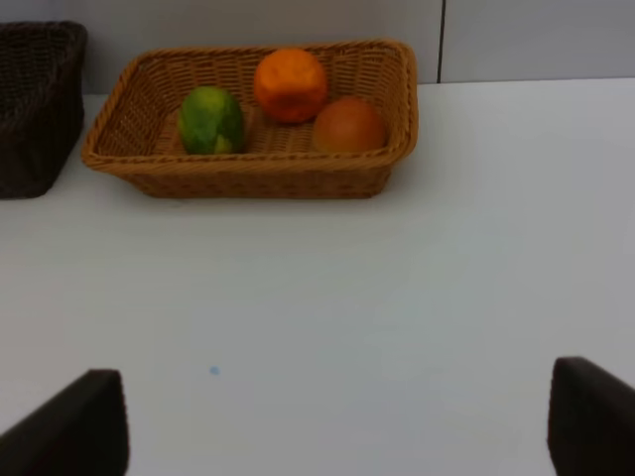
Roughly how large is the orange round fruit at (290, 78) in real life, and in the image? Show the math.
Physical size ≈ 7.0 cm
Edge pixels: (290, 49), (290, 122)
Size in the image = 122 - 49 = 73 px
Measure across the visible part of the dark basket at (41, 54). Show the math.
Physical size ≈ 16.8 cm
Edge pixels: (43, 23), (43, 193)
Size in the image = 193 - 23 = 170 px
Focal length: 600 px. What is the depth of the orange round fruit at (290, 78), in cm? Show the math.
Distance from the camera = focal length × physical size / size in the image = 600 × 7.0 / 73 = 57.5 cm
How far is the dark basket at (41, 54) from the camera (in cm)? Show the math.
Distance from the camera = focal length × physical size / size in the image = 600 × 16.8 / 170 = 59.3 cm
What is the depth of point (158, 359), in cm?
44.3
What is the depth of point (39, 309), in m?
0.481
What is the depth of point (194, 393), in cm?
42.2
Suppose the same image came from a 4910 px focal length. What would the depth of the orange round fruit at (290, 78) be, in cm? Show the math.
Distance from the camera = focal length × physical size / size in the image = 4910 × 7.0 / 73 = 470.8 cm
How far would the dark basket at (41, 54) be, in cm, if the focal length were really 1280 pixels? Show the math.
Distance from the camera = focal length × physical size / size in the image = 1280 × 16.8 / 170 = 126.5 cm
